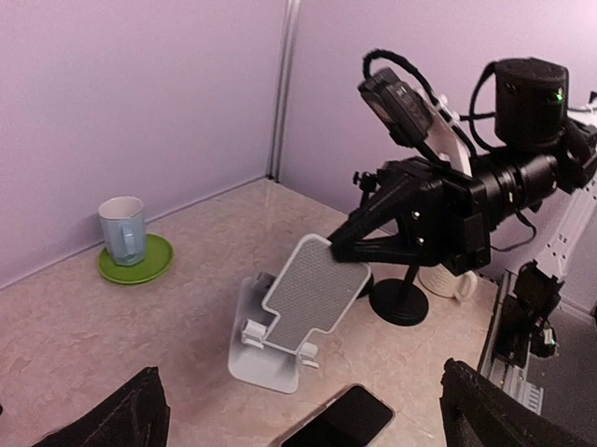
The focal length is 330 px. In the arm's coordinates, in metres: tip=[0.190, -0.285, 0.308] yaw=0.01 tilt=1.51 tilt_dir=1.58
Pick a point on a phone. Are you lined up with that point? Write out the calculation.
Phone: at (353, 418)
Spot straight below the gripper: below the image
Gap right in the image ≈ 0.102 m
Gap up in the image ≈ 0.133 m
Image right, in the arm's axes = (cos(yaw), sin(yaw)) = (cos(0.01), sin(0.01)) = (1.000, 0.010)
Image up, in the arm's axes = (-sin(yaw), cos(yaw)) = (-0.010, 1.000)
Move = gap right · image right + gap up · image up = 0.102 · (1.000, 0.010) + 0.133 · (-0.010, 1.000) = (0.101, 0.134) m
New position = tip + move = (0.190, -0.285) + (0.101, 0.134) = (0.291, -0.151) m
Distance to move = √(0.101² + 0.134²) = 0.168 m
Lined up (within 0.02 m)? 0.168 ≥ 0.02, so no
